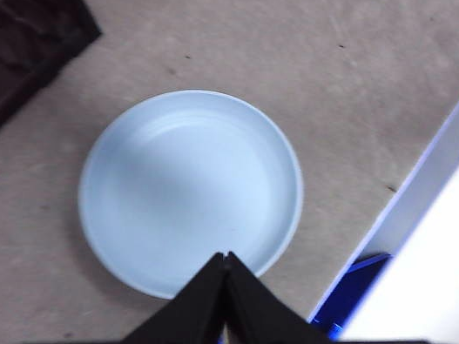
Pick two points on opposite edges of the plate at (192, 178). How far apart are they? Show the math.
True span: about 20.4 cm
Edge pixels: (81, 218), (298, 162)
Span in pixels = sqrt((298 - 81)^2 + (218 - 162)^2) = 224 px
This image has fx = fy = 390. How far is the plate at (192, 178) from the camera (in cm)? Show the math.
Depth = focal length * true span / span in pixels = 390 * 20.4 / 224 = 35.5 cm
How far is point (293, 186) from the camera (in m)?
0.363
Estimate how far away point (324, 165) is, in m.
0.379
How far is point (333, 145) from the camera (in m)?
0.385
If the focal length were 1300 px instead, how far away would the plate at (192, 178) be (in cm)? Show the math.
Depth = focal length * true span / span in pixels = 1300 * 20.4 / 224 = 118.4 cm
